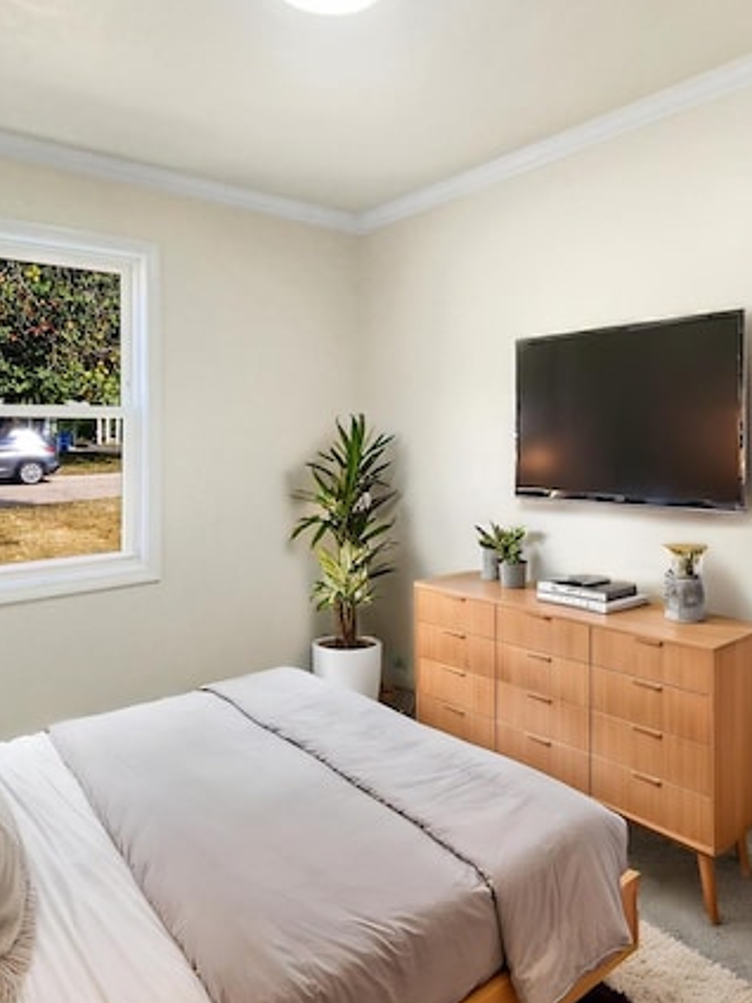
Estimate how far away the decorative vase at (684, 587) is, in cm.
261.3
